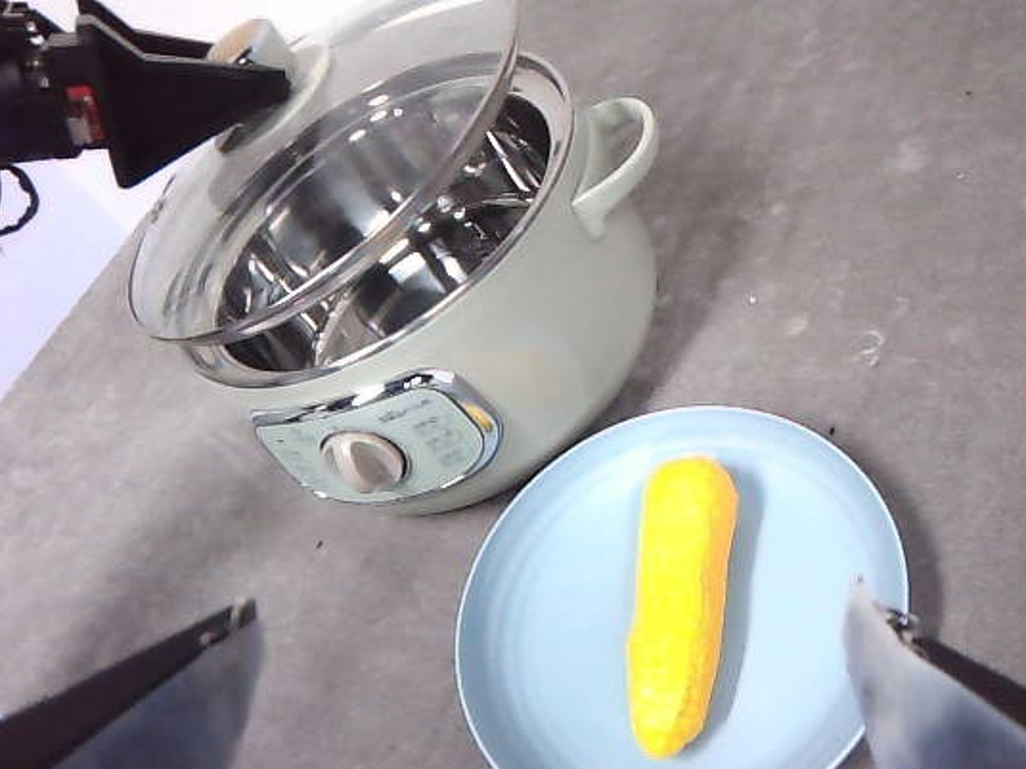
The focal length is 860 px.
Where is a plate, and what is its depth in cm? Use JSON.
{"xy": [544, 576], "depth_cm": 42.1}
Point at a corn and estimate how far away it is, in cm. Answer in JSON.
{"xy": [682, 599], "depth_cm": 35.0}
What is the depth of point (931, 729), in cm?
10.9
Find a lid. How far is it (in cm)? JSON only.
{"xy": [335, 155], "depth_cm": 50.1}
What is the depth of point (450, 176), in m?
0.397
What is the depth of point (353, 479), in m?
0.410
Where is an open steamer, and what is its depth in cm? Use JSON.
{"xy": [508, 345], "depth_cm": 39.1}
